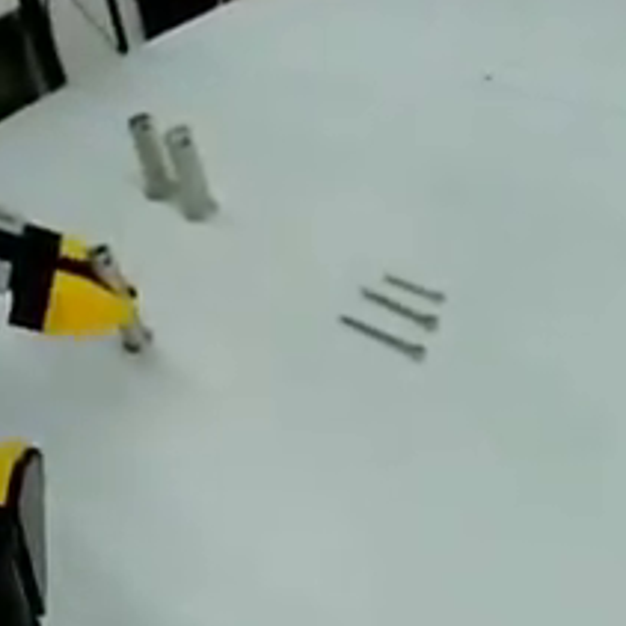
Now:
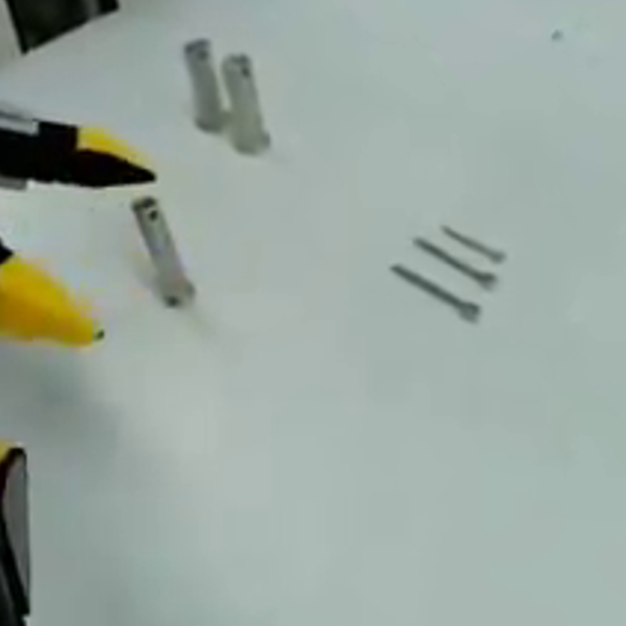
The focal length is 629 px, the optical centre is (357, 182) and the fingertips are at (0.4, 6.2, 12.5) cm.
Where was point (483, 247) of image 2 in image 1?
[424, 291]
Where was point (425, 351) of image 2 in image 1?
[376, 396]
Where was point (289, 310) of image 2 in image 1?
[246, 363]
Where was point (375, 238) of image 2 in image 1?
[323, 291]
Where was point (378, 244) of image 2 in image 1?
[326, 296]
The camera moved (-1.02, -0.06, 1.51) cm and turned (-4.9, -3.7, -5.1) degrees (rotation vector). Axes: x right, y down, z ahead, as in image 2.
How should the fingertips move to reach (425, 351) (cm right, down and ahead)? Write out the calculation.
Match in image 1: (376, 396)
Lens distortion: too large to triangulate
Depth ≈ 28.0 cm
Right of the camera ≈ 3.1 cm
Down from the camera ≈ 7.8 cm
Offset = (right, down, depth) - fingertips = (3.1, 7.8, 28.0) - (0.4, 6.2, 12.5) = (2.7, 1.6, 15.5) cm
Between the fingers? no
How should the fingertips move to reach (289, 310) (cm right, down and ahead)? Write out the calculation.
Match in image 1: (246, 363)
Lens distortion: too large to triangulate
Depth ≈ 30.9 cm
Right of the camera = (x - centre x) · depth / focal length = (289 - 357) · 30.9 / 629 = -3.3 cm
Down from the camera = (y - centre y) · depth / focal length = (310 - 182) · 30.9 / 629 = 6.3 cm
Offset = (right, down, depth) - fingertips = (-3.3, 6.3, 30.9) - (0.4, 6.2, 12.5) = (-3.7, 0.1, 18.4) cm
Between the fingers? no
